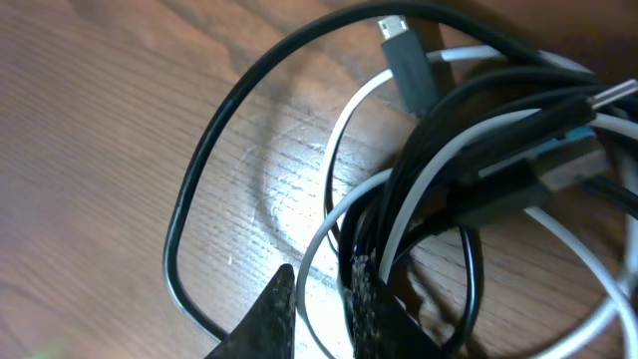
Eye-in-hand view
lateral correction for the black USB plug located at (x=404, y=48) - right
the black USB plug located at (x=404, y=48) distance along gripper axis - 2.5 centimetres
